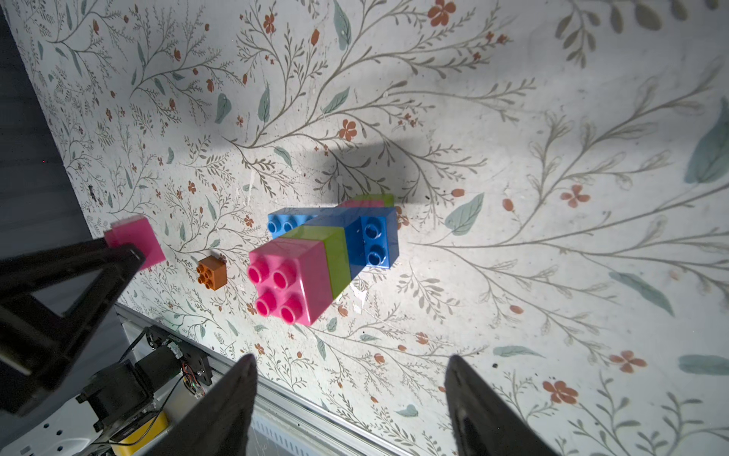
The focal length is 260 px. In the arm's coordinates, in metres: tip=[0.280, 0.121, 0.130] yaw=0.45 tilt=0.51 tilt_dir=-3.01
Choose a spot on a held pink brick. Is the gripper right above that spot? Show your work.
Held pink brick: at (135, 239)
Where the gripper would land: (431, 247)
Offset right in the picture ≈ -0.173 m
Offset up in the picture ≈ 0.014 m
Picture right, in the arm's axes = (cos(yaw), sin(yaw)) = (cos(0.45), sin(0.45)) = (0.900, 0.435)
Picture up, in the arm's axes = (-sin(yaw), cos(yaw)) = (-0.435, 0.900)
Move = offset right × picture right + offset up × picture up = -0.173 × (0.900, 0.435) + 0.014 × (-0.435, 0.900) = (-0.162, -0.063) m
Target = tip + move = (0.280, 0.121) + (-0.162, -0.063) = (0.118, 0.058) m
Length of the move = √((-0.162)² + (-0.063)²) = 0.174 m
Lined up (within 0.02 m)? 0.174 ≥ 0.02, so no
